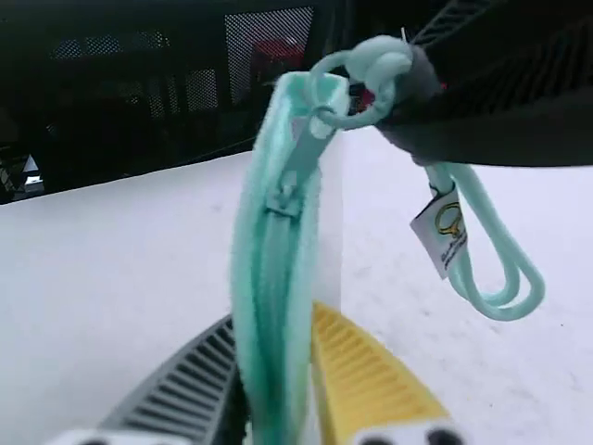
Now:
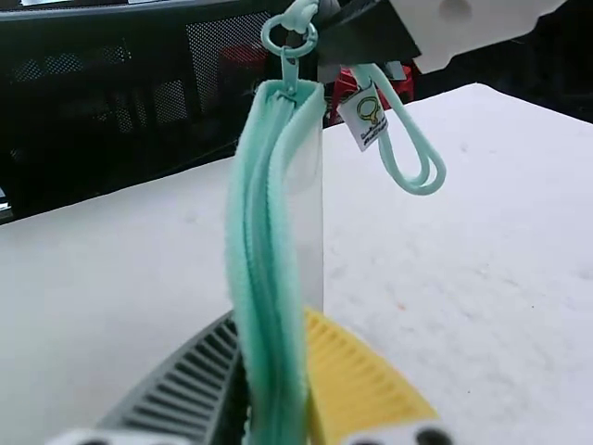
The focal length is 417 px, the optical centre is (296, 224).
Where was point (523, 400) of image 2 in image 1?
[547, 418]
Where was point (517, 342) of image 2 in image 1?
[543, 358]
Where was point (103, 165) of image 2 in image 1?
[132, 149]
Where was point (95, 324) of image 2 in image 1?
[118, 303]
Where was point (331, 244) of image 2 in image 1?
[356, 243]
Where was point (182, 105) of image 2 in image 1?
[214, 94]
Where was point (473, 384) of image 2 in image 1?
[496, 397]
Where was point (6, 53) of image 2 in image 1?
[47, 30]
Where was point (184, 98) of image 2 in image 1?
[217, 88]
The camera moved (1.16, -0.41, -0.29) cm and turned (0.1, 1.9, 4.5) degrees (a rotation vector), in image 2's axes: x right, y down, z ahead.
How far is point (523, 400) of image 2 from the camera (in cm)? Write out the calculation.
In image 1: (547, 418)
Lens distortion: small
With the camera's turn undone = (547, 418) rotated by (-0.1, -1.9, -4.5) degrees = (543, 396)
Parallax in x = 543 - 523 = 20 px
Pixels from centre = 543 - 296 = 247 px
Depth = (focal length · move right - pixels from centre · move ahead) / parallax = (417 · 1.16 - 247 · (-0.29)) / 20 = (483.72 - (-71.63)) / 20 = 555.35 / 20 = 27.8 cm
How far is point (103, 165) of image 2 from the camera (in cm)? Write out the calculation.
In image 1: (132, 149)
Lens distortion: small
With the camera's turn undone = (132, 149) rotated by (-0.1, -1.9, -4.5) degrees = (110, 163)
Parallax in x = 110 - 103 = 7 px, too small to triangulate
Estimated depth ≈ 63.4 cm
